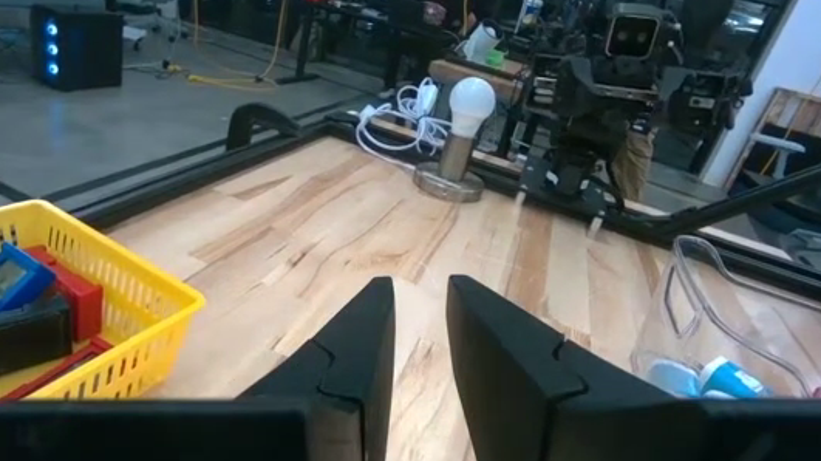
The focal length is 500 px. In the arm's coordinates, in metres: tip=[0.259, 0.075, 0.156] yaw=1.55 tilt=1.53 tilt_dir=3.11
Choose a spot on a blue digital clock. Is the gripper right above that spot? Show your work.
Blue digital clock: pixel (14, 280)
Where the gripper would land: below the image
Gap right in the image: about -0.198 m
Gap up in the image: about 0.157 m
Image right, in the arm's axes = (cos(yaw), sin(yaw)) = (cos(1.55), sin(1.55)) = (0.021, 1.000)
Image up, in the arm's axes = (-sin(yaw), cos(yaw)) = (-1.000, 0.021)
Move = gap right * image right + gap up * image up = -0.198 * (0.021, 1.000) + 0.157 * (-1.000, 0.021) = (-0.161, -0.195) m
Target = tip + move = (0.259, 0.075) + (-0.161, -0.195) = (0.098, -0.120) m
Distance to move = sqrt((-0.161)^2 + (-0.195)^2) = 0.253 m
Lined up (within 0.02 m)? 0.253 >= 0.02, so no
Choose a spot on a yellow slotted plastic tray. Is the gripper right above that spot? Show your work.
Yellow slotted plastic tray: pixel (152, 303)
Where the gripper would land: below the image
Gap right in the image: about -0.117 m
Gap up in the image: about 0.154 m
Image right, in the arm's axes = (cos(yaw), sin(yaw)) = (cos(1.55), sin(1.55)) = (0.021, 1.000)
Image up, in the arm's axes = (-sin(yaw), cos(yaw)) = (-1.000, 0.021)
Move = gap right * image right + gap up * image up = -0.117 * (0.021, 1.000) + 0.154 * (-1.000, 0.021) = (-0.156, -0.114) m
Target = tip + move = (0.259, 0.075) + (-0.156, -0.114) = (0.103, -0.039) m
Distance to move = sqrt((-0.156)^2 + (-0.114)^2) = 0.193 m
Lined up (within 0.02 m)? 0.193 >= 0.02, so no
